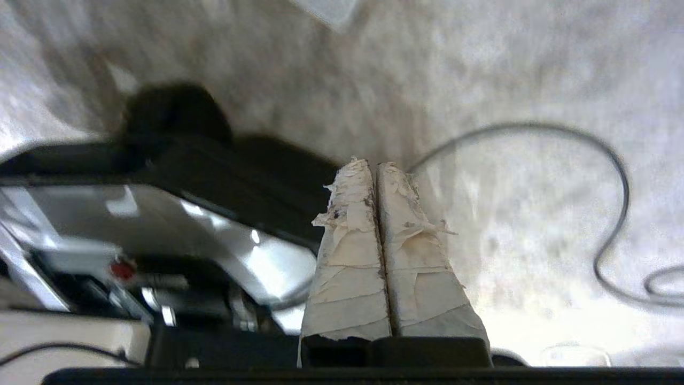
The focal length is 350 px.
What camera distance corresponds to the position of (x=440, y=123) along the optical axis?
1.525 feet

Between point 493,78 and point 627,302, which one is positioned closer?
point 493,78

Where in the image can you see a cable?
[626,185]

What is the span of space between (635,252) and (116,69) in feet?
2.823

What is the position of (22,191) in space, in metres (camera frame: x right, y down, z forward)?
(-0.285, -0.003, 0.307)

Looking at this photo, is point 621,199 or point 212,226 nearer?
point 212,226

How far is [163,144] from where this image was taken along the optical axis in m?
0.326

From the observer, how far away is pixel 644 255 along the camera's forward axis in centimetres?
55.8

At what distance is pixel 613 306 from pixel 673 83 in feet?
1.524

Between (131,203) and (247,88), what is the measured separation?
25.1cm

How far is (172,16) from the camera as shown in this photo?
1.427 ft

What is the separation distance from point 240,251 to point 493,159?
1.208ft

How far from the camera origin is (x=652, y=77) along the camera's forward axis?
382 millimetres

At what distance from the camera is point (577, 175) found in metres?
0.483

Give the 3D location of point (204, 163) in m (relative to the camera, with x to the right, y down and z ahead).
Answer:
(-0.125, -0.028, 0.317)

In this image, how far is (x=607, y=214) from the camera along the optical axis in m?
0.520

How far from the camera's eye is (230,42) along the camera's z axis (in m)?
0.445
